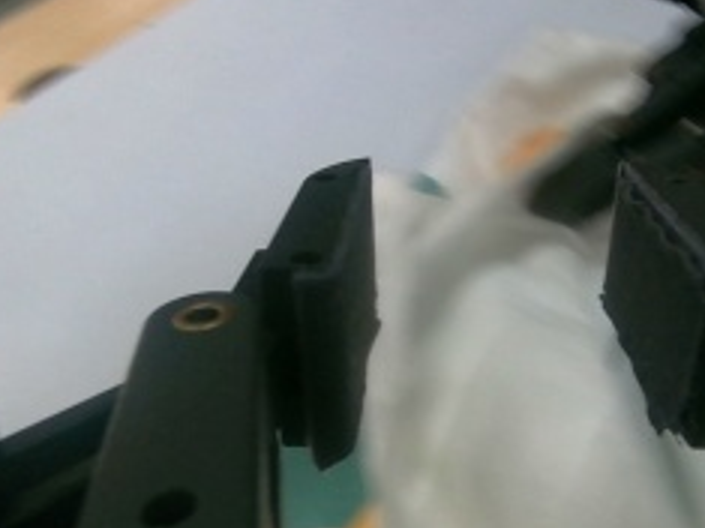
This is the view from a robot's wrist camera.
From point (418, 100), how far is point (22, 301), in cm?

20.0 centimeters

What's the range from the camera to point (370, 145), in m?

0.318 meters

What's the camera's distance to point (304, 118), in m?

0.333 meters

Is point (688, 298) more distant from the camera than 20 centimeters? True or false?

false

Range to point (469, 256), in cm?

24.4 centimeters

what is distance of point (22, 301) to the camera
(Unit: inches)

10.9 inches

